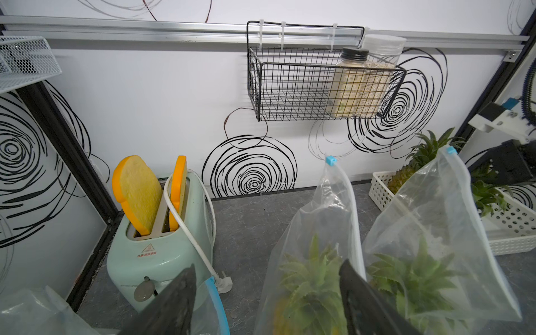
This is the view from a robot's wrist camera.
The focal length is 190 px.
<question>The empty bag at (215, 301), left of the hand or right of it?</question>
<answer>left</answer>
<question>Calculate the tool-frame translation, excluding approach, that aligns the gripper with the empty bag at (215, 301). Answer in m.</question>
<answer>0.081 m to the left / 0.224 m down</answer>
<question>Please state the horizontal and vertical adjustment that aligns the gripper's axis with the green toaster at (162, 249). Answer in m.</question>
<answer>0.153 m to the left / 0.136 m down</answer>
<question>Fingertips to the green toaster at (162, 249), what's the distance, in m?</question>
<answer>around 0.245 m</answer>
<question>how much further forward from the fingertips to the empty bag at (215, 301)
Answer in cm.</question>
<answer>around 11.5 cm</answer>
